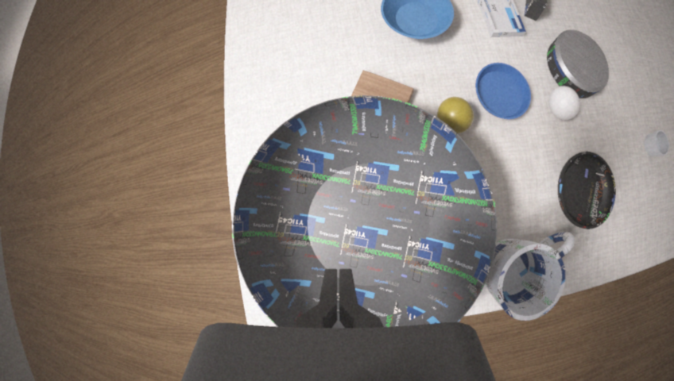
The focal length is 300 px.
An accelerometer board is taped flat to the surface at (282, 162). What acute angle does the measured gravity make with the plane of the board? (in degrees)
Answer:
29
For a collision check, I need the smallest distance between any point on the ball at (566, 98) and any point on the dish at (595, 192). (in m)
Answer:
0.040
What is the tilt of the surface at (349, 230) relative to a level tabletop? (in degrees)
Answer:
0
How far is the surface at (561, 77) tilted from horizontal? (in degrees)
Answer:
89
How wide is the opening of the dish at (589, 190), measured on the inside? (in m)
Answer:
0.084
